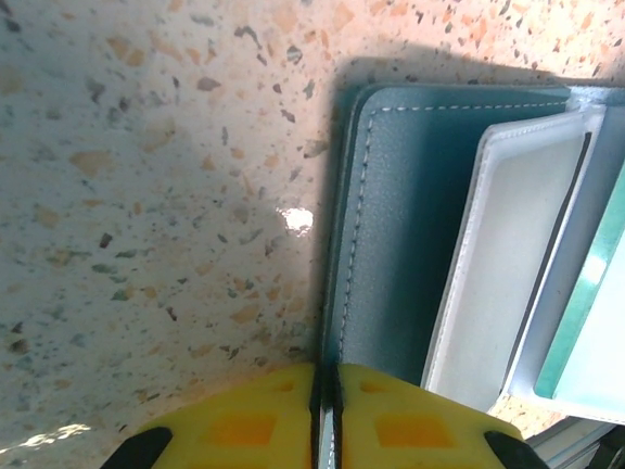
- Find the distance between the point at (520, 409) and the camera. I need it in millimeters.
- Roughly 171 mm
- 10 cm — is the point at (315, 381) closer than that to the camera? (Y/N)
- Y
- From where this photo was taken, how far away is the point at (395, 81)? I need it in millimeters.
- Roughly 74 mm
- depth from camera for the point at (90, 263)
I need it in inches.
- Roughly 2.4 in
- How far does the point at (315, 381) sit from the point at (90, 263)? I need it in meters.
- Roughly 0.045 m
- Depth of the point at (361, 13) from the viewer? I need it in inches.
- Roughly 2.6 in
